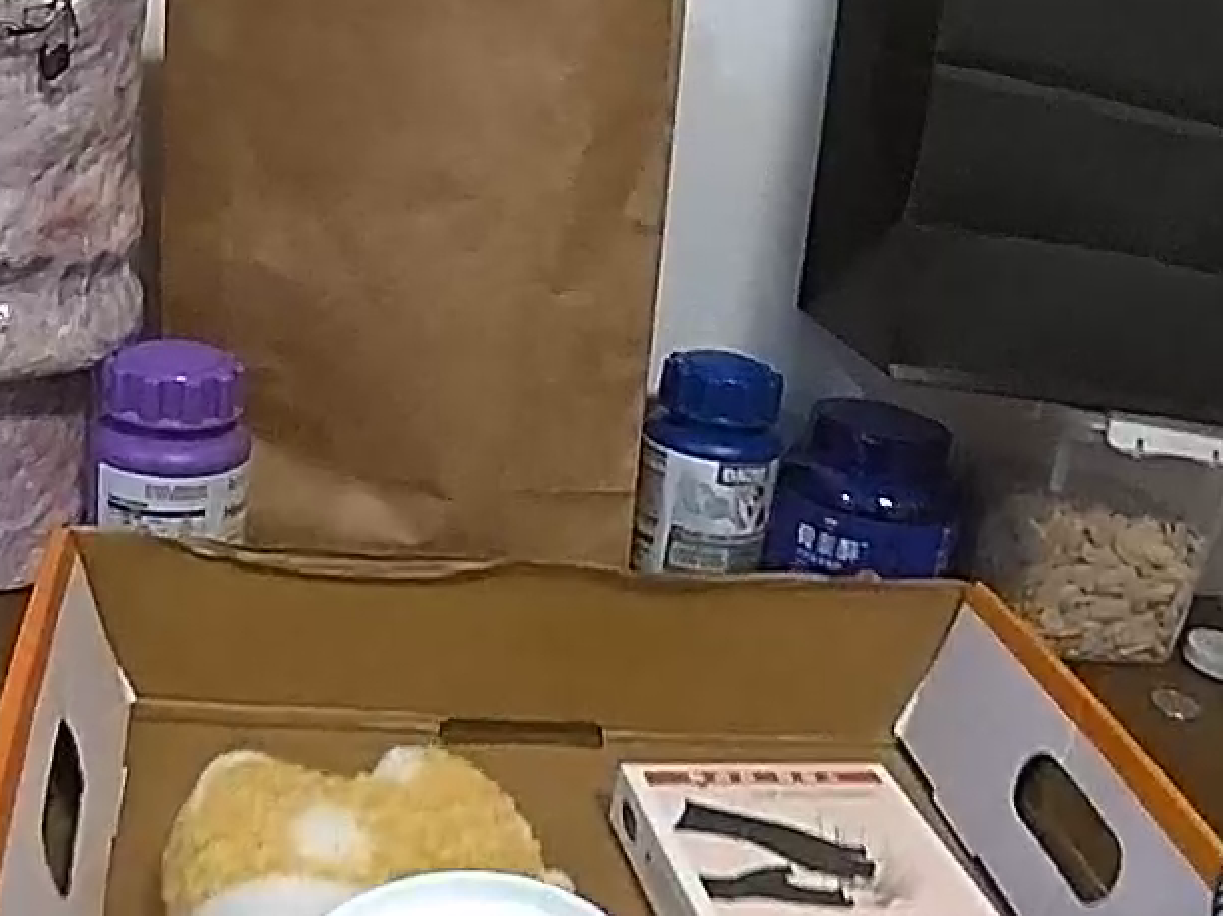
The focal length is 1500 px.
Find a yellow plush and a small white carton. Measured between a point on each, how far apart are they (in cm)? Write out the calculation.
Yellow plush: pixel (352, 840), depth ≈ 36.8 cm
Small white carton: pixel (824, 900), depth ≈ 41.4 cm
Offset in the image plane ≈ 13.3 cm
Depth offset = 41.4 − 36.8 = 4.6 cm
Distance = √(offset in the image plane² + depth offset²) = √(13.3² + 4.6²) = 14.1 cm
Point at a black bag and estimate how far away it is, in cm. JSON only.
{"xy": [1145, 67], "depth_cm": 52.5}
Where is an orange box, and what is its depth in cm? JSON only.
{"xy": [298, 627], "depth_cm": 50.2}
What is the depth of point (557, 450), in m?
0.608
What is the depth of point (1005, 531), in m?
0.641
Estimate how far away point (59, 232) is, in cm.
52.1
